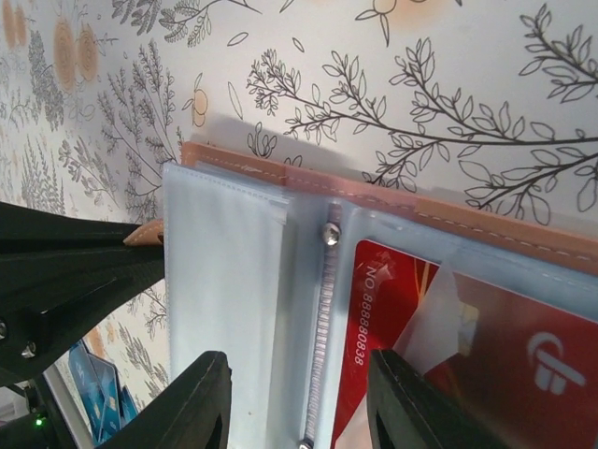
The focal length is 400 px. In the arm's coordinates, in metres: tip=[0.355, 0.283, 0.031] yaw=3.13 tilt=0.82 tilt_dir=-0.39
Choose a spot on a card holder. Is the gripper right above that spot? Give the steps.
Card holder: at (260, 280)
Going straight down, the gripper lands at: (345, 349)
Error right in the picture ≈ -0.022 m
Error up in the picture ≈ 0.016 m
Picture right, in the arm's axes = (cos(yaw), sin(yaw)) = (cos(3.13), sin(3.13)) = (-1.000, 0.012)
Picture up, in the arm's axes = (-sin(yaw), cos(yaw)) = (-0.012, -1.000)
Move = error right * picture right + error up * picture up = -0.022 * (-1.000, 0.012) + 0.016 * (-0.012, -1.000) = (0.022, -0.016) m
New position = tip + move = (0.355, 0.283) + (0.022, -0.016) = (0.377, 0.267) m
Length of the move = sqrt(0.022^2 + (-0.016)^2) = 0.027 m
Lined up (within 0.02 m)? 0.027 >= 0.02, so no
